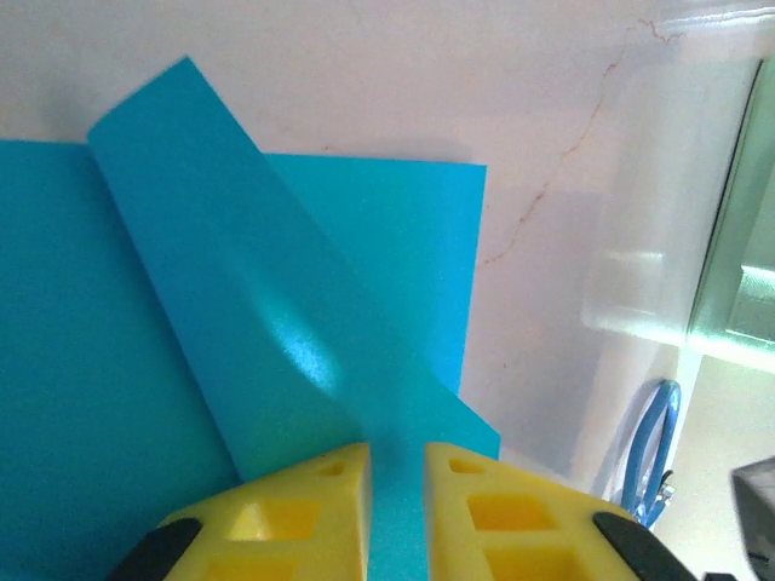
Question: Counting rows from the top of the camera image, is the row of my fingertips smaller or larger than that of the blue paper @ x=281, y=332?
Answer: larger

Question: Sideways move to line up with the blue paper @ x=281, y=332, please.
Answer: left 2 centimeters

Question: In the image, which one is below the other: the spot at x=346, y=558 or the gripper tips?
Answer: the spot at x=346, y=558

